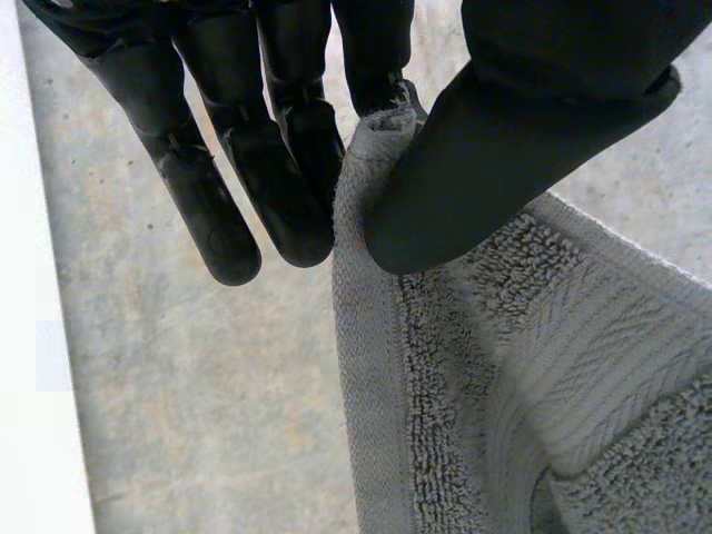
sensor-to-spot at (70, 460) distance:
0.502 m
the spot at (208, 401) depth value:
0.569 m
true distance the spot at (685, 66) to the spot at (438, 80):
0.432 m
